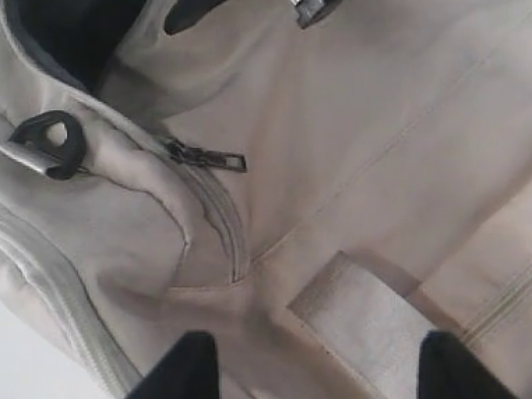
Which way should the camera pan to bring the cream duffel bag at 500,152 to the middle of the frame: right or left?
=> Right.
If the cream duffel bag at 500,152 were knocked straight sideways toward the farther of the photo's left and right edges, which edge would it head for, left or right?
=> Left.
